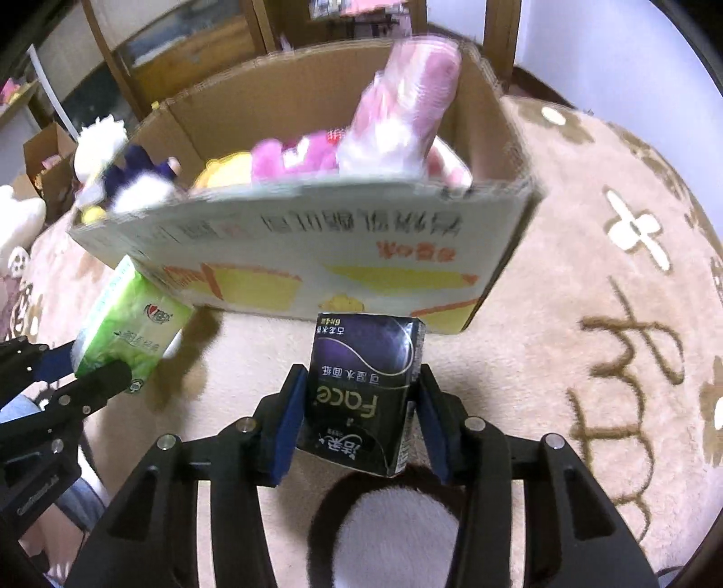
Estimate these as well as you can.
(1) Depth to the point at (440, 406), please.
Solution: 83mm
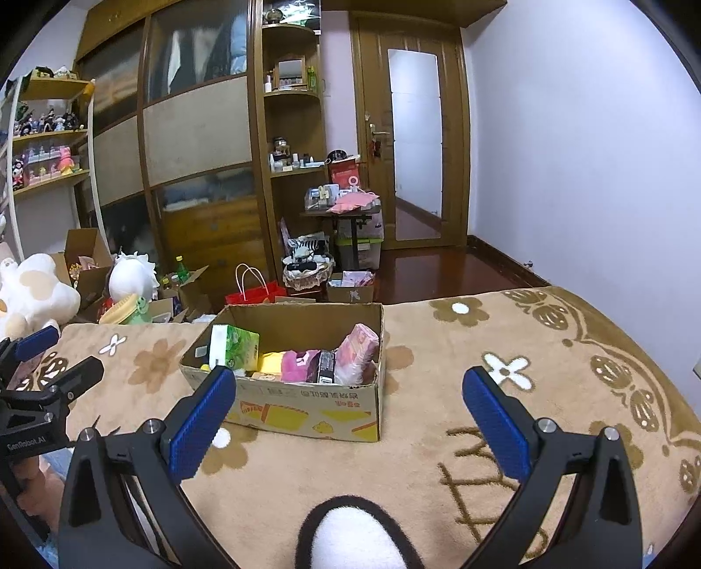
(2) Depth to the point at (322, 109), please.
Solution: 1300mm
